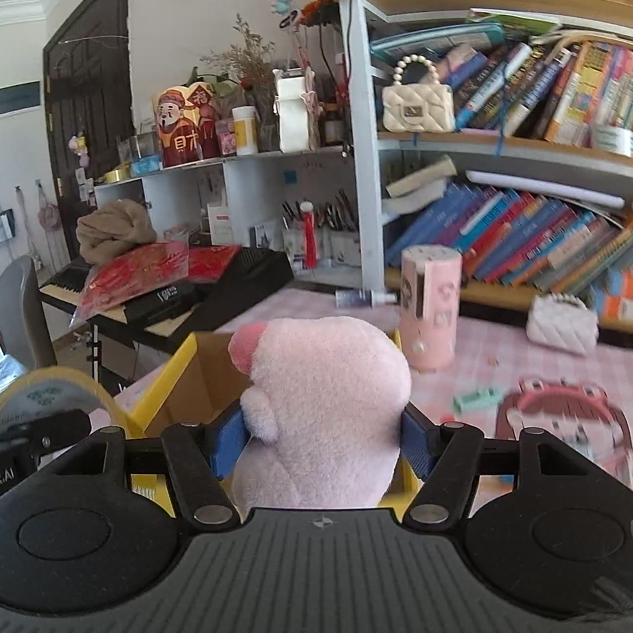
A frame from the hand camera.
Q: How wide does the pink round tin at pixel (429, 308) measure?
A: 8.3cm
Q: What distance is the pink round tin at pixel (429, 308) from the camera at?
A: 46.1cm
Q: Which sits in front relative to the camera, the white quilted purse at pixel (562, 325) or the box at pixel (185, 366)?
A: the box
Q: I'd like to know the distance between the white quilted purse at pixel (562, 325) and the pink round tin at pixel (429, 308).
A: 23.9cm
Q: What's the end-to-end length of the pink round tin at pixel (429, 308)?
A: 17.6cm
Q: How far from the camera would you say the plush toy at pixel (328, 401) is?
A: 11.5cm
